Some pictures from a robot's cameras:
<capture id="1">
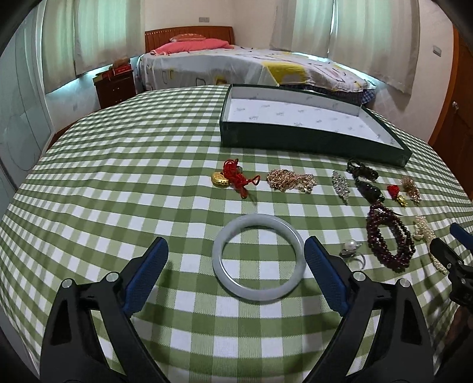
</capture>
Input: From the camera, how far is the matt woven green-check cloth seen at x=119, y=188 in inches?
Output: From where the picture was taken, the matt woven green-check cloth seen at x=119, y=188 is about 6.8 in away.
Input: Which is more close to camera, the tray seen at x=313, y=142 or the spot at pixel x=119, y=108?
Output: Comparing how far the tray seen at x=313, y=142 and the spot at pixel x=119, y=108 are from the camera, the nearer is the tray seen at x=313, y=142.
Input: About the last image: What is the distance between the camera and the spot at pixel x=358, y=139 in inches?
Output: Looking through the camera, the spot at pixel x=358, y=139 is about 7.9 in away.
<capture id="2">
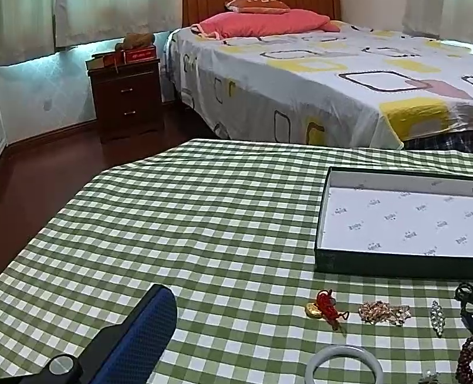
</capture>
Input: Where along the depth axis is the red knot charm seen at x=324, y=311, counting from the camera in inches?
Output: The red knot charm seen at x=324, y=311 has a depth from the camera of 13.7 in.
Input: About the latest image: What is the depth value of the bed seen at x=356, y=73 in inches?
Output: As far as I can tell, the bed seen at x=356, y=73 is 39.6 in from the camera.
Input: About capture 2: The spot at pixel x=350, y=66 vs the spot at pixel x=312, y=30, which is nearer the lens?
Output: Of the two, the spot at pixel x=350, y=66 and the spot at pixel x=312, y=30, the one nearest the camera is the spot at pixel x=350, y=66.
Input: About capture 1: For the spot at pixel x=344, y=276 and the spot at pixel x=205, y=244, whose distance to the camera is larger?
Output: Ranking the spot at pixel x=344, y=276 and the spot at pixel x=205, y=244 by depth, the farther comes out as the spot at pixel x=205, y=244.
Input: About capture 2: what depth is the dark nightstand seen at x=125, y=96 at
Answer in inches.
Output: The camera is separated from the dark nightstand seen at x=125, y=96 by 85.1 in.
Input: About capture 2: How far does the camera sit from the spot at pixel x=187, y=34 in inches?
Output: The z-distance from the camera to the spot at pixel x=187, y=34 is 88.4 in.
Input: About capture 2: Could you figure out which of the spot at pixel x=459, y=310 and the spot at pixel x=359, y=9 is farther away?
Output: Given the spot at pixel x=459, y=310 and the spot at pixel x=359, y=9, the farther one from the lens is the spot at pixel x=359, y=9.
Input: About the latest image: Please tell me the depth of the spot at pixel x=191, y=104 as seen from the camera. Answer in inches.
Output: The spot at pixel x=191, y=104 sits 79.0 in from the camera.
